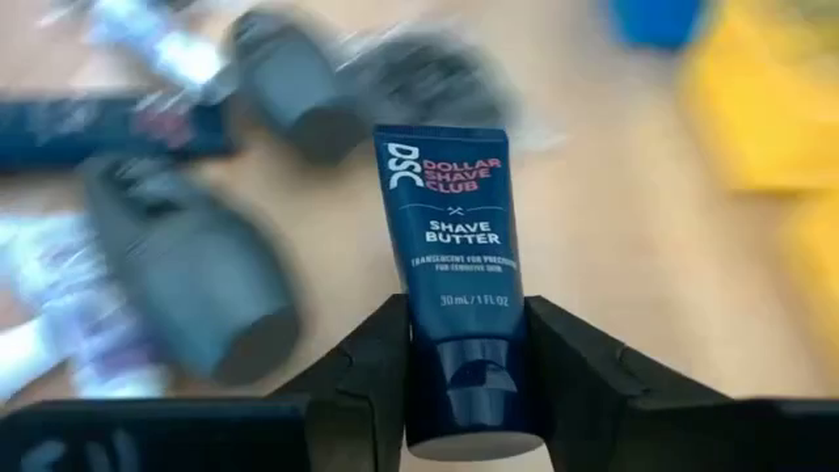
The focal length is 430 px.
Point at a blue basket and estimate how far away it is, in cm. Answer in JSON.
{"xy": [653, 21], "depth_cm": 28.5}
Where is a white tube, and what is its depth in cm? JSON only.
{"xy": [30, 355], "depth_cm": 14.5}
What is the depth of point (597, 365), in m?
0.068
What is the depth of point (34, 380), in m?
0.147
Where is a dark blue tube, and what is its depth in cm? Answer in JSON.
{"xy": [443, 164], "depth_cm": 10.5}
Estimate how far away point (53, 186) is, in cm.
19.6
